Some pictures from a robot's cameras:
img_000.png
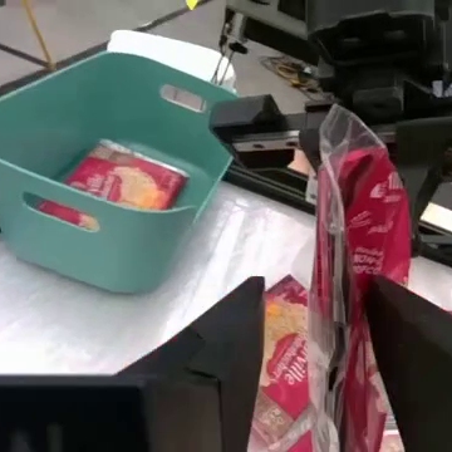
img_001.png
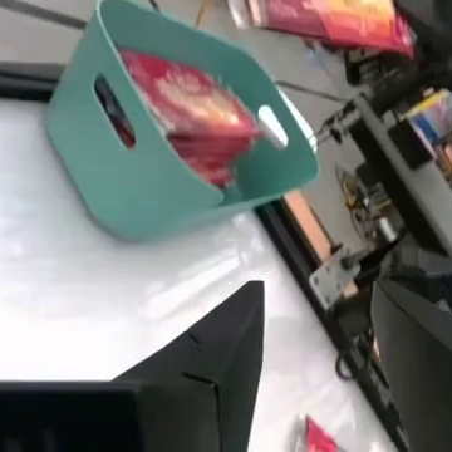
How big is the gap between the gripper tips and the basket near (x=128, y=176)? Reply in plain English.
It measures 24.2 centimetres.
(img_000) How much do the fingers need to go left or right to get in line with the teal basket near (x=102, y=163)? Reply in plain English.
That's 20.8 centimetres left.
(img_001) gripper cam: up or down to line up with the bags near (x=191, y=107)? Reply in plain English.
Up, as the camera sees it.
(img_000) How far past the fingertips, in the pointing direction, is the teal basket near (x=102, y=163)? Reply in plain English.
About 34.7 centimetres.
